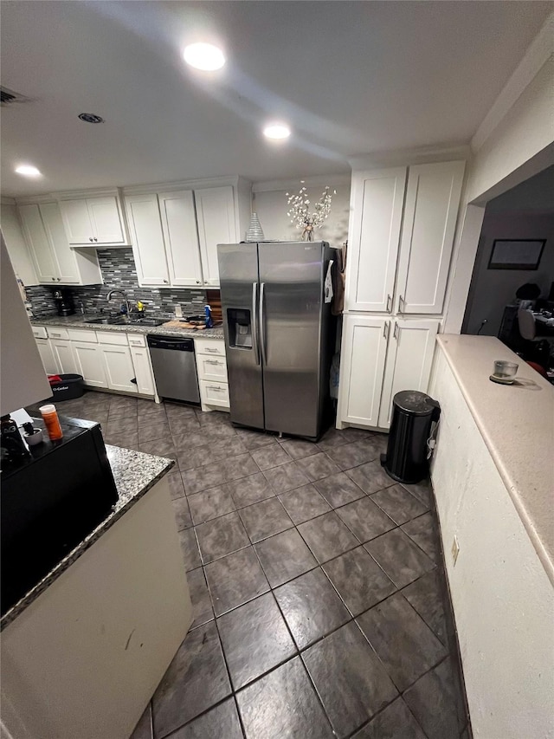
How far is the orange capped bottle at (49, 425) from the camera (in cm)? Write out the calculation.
Edge pixels: (46, 404), (58, 440)
True size ≈ 10.0 cm
Apparent size = √((58 − 46)² + (440 − 404)²) = 38 px
Focal length ≈ 290 px
Distance = focal length × true size / apparent size = 290 × 10.0 / 38 = 76.3 cm
